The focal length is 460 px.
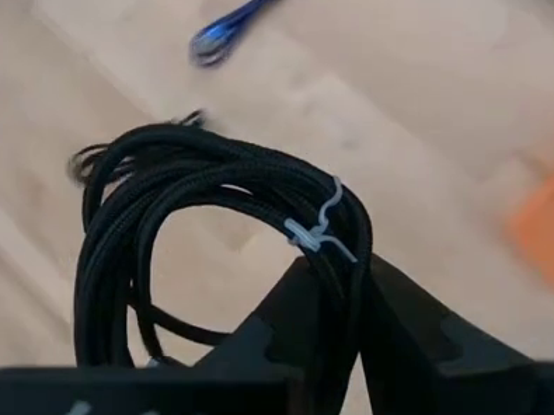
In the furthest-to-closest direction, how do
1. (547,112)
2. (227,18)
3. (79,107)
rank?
1. (79,107)
2. (227,18)
3. (547,112)

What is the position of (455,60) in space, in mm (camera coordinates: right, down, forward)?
(151, -124, 376)

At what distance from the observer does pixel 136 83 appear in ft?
1.502

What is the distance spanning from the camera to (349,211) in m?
0.097

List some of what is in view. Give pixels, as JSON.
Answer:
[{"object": "coiled black cable", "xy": [208, 244]}]

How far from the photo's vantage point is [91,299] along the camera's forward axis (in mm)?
107

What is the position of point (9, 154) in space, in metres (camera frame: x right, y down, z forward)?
(-0.297, -0.058, 0.503)

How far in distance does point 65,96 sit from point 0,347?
0.292m

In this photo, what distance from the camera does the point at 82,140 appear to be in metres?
0.478

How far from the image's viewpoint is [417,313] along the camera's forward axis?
0.073 meters

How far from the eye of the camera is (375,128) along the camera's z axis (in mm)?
397

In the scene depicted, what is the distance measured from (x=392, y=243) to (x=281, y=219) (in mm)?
318

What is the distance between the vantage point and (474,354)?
0.060 meters

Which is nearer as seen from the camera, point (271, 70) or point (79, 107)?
point (271, 70)

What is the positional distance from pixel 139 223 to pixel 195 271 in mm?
354

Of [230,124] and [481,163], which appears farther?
[230,124]

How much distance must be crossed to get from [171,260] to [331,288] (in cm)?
38.3

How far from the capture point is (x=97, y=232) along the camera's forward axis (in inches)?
4.10
